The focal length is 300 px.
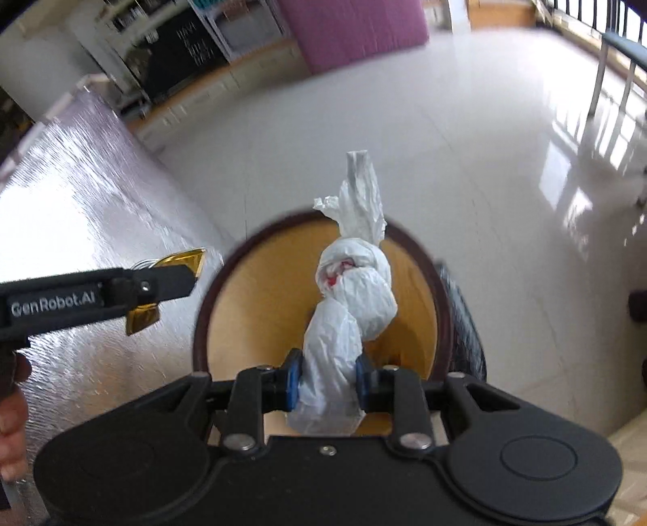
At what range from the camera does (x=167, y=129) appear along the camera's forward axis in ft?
5.414

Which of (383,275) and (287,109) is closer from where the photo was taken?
(383,275)

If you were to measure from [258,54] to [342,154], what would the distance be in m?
1.032

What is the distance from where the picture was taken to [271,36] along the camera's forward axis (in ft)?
4.208

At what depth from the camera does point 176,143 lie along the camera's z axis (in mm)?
1639

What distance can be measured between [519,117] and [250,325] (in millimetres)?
1226

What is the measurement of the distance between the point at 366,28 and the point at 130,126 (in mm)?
1679

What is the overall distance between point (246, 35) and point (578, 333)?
2.012 metres

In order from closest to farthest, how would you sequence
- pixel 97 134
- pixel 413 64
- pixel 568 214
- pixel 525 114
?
1. pixel 97 134
2. pixel 568 214
3. pixel 525 114
4. pixel 413 64

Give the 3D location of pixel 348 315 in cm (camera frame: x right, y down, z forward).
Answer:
(0.8, 1.5, 13.4)

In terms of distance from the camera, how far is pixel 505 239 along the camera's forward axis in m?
0.742

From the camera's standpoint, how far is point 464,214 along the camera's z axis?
812 millimetres

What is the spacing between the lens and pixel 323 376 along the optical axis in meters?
0.117

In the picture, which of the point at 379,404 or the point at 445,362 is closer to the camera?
the point at 379,404

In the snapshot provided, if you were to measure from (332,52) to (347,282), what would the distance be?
165.5 cm

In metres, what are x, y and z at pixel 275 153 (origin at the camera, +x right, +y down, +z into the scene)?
(-0.236, -0.548, 1.201)

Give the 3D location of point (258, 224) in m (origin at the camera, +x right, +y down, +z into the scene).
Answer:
(-0.260, -0.203, 1.053)

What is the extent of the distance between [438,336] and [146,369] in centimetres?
31.9

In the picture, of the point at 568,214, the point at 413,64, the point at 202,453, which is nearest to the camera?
the point at 202,453

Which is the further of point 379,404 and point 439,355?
point 439,355

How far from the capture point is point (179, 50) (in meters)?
1.251

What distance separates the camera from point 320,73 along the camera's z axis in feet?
4.566

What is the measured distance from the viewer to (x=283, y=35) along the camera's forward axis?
4.233ft
